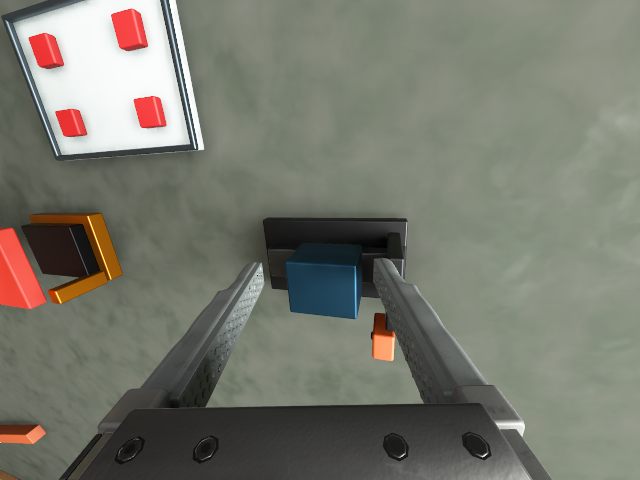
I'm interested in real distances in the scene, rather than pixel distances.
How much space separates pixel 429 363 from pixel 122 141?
0.34m

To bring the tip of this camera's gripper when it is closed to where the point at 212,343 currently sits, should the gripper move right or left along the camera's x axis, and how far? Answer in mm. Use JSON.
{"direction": "left", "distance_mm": 39}

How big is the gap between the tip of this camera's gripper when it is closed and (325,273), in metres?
0.01

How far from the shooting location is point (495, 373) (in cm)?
24.9

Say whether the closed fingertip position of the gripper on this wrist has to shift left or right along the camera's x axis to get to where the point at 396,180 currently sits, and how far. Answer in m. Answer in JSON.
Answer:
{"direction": "right", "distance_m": 0.068}

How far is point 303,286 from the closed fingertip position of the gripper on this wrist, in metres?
0.03

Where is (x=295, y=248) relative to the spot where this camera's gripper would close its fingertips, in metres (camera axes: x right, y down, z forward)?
(-0.022, -0.013, 0.067)

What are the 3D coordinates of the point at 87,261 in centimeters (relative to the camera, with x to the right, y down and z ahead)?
(-29.7, 2.7, 31.1)

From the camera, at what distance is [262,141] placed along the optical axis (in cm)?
23.3

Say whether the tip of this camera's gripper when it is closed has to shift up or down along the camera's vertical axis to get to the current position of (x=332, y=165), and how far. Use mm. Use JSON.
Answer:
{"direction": "up", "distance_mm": 90}

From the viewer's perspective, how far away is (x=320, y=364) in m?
0.30

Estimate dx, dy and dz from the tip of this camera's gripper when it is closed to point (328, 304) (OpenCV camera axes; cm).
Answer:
(0.8, 2.8, 2.0)

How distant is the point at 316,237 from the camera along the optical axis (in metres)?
0.24

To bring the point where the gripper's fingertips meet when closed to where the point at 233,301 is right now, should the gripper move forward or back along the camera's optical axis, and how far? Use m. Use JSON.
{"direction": "back", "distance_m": 0.048}

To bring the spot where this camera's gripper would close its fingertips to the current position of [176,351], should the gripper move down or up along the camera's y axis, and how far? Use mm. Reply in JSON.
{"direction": "down", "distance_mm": 18}

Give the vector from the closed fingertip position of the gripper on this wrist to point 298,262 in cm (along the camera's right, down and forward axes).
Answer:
(-1.5, -0.5, 1.6)

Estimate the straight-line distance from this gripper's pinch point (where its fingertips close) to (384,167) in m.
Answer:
0.11

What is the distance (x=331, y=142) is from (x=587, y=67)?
0.18 m

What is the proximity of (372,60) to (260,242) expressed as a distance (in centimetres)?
19.5

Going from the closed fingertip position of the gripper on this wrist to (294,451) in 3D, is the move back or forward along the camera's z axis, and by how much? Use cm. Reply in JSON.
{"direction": "back", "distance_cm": 12.0}
